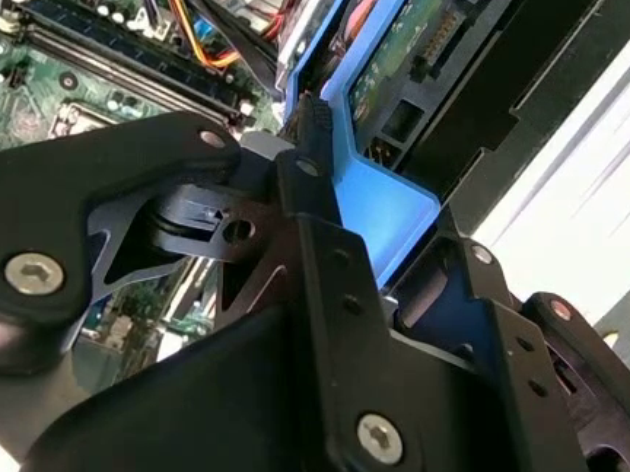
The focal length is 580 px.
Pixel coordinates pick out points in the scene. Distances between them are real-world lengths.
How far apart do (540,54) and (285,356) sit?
9.4 centimetres

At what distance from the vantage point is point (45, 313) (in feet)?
0.210

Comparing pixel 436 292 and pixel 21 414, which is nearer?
pixel 21 414

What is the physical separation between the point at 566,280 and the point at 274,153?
0.430m

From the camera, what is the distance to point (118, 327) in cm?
44.5

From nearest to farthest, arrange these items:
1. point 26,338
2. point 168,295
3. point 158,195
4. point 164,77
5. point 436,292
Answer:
point 26,338 < point 158,195 < point 436,292 < point 164,77 < point 168,295

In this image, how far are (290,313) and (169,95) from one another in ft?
1.008

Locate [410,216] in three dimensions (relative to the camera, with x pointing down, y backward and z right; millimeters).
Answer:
(-5, -132, 22)

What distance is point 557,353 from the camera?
11.0 centimetres

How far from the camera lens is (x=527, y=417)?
0.079 m

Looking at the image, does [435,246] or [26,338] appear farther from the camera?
[435,246]

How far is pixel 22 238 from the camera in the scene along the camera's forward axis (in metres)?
0.070

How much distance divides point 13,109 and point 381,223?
0.327 m

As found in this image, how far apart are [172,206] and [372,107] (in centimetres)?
6.1

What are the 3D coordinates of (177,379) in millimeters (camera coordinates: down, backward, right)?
(16, -68, -16)

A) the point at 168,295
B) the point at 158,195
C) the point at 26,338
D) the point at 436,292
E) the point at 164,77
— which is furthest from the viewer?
the point at 168,295

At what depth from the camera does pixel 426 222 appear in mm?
130

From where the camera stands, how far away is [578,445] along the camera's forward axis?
0.080 meters

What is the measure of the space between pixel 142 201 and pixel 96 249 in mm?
10

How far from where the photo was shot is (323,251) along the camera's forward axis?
0.293ft

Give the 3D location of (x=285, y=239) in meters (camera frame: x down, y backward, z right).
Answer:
(0.001, -0.095, -0.005)

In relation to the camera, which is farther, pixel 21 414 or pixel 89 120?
pixel 89 120

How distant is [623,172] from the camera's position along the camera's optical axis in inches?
16.90
